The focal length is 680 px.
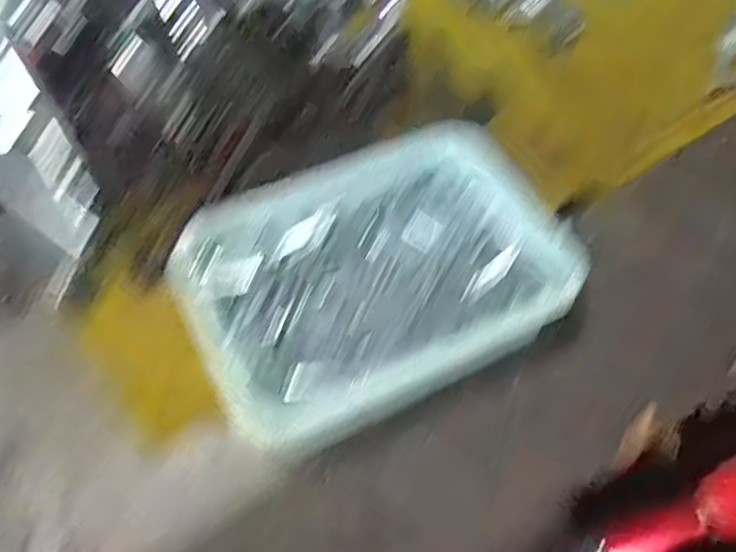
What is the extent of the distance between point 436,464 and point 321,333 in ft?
0.28

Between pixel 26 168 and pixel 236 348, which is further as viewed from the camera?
pixel 26 168

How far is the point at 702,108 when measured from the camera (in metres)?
0.45

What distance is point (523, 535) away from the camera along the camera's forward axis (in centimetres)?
30.2

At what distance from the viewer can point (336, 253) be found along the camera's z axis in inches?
14.40

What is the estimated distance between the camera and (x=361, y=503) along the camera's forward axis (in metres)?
0.30

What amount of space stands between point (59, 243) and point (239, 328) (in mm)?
126

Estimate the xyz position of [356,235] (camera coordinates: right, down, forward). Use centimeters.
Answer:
(-0.6, -2.2, 37.3)

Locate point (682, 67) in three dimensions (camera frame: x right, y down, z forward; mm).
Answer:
(212, -141, 458)

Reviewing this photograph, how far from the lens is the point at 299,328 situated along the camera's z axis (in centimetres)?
33.9

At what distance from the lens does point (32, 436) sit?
32.2 centimetres

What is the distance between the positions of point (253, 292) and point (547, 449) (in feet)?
0.53

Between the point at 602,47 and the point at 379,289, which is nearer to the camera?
the point at 379,289

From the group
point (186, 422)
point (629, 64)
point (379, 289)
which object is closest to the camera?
point (186, 422)

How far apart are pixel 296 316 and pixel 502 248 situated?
4.35 inches

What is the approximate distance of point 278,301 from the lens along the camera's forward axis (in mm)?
342

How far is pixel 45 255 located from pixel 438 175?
0.22m

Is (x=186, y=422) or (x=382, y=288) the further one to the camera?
(x=382, y=288)

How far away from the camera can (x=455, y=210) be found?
0.37 metres

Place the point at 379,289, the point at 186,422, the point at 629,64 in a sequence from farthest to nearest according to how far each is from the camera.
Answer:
the point at 629,64 → the point at 379,289 → the point at 186,422

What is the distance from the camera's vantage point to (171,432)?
319 mm

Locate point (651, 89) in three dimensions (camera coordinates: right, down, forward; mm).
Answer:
(191, -125, 456)

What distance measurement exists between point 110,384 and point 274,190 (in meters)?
0.13
